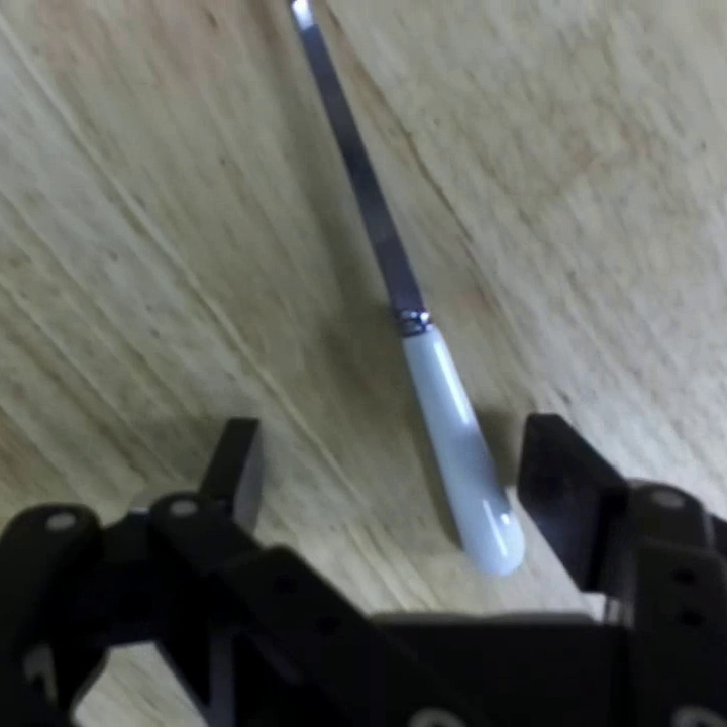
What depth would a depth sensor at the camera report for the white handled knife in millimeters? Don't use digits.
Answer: One hundred seventy millimetres
